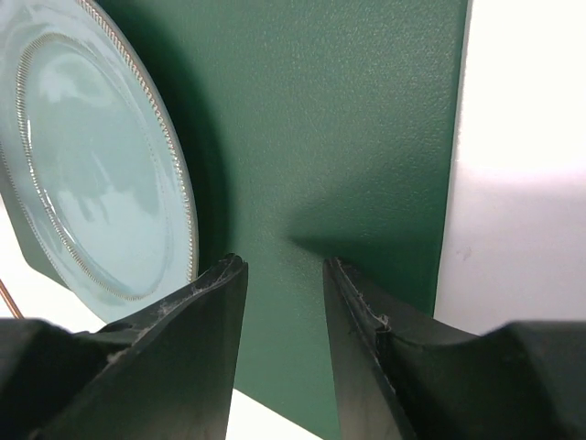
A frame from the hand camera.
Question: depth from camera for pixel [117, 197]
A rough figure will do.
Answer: 23 cm.

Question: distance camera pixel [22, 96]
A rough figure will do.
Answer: 25 cm.

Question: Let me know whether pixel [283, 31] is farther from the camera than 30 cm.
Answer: Nope.

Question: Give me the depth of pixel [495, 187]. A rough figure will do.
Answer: 11 cm.

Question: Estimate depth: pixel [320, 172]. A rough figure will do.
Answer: 14 cm.

